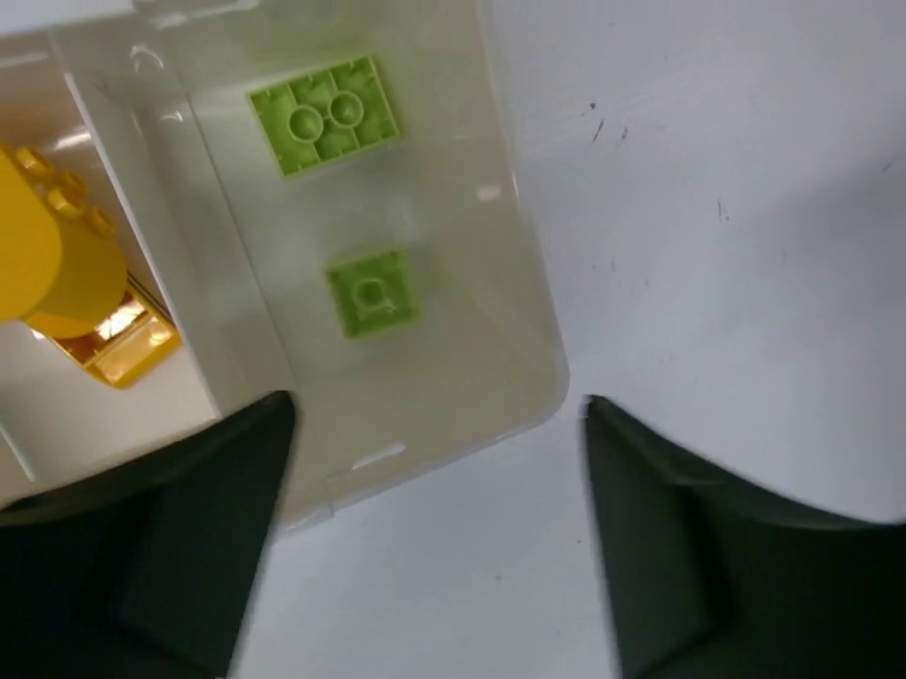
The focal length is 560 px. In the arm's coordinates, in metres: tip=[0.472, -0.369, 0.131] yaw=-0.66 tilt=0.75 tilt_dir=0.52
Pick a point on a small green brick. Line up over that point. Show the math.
Small green brick: at (370, 289)
Going straight down, the gripper lands at: (362, 339)
Error right in the picture ≈ 0.004 m
Error up in the picture ≈ 0.022 m
Picture right, in the arm's axes = (cos(yaw), sin(yaw)) = (cos(-0.66), sin(-0.66)) = (0.790, -0.613)
Picture up, in the arm's axes = (-sin(yaw), cos(yaw)) = (0.613, 0.790)
Move = error right * picture right + error up * picture up = 0.004 * (0.790, -0.613) + 0.022 * (0.613, 0.790) = (0.017, 0.015) m
Target = tip + move = (0.472, -0.369) + (0.017, 0.015) = (0.489, -0.354) m
Distance to move = sqrt(0.017^2 + 0.015^2) = 0.023 m
Already lined up (within 0.02 m)? 0.023 >= 0.02, so no
